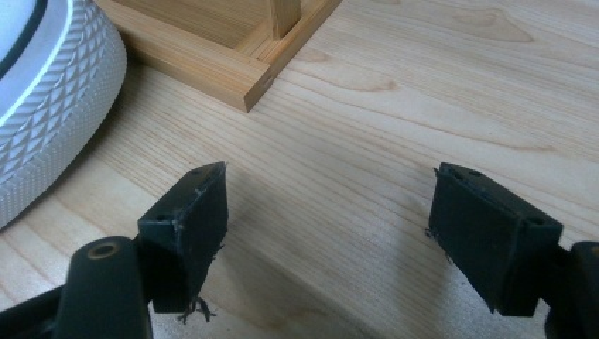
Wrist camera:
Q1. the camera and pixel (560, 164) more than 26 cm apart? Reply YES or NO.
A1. NO

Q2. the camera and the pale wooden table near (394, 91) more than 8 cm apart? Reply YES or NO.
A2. YES

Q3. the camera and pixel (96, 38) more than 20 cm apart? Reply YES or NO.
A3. NO

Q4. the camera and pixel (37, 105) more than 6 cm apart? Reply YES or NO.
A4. YES

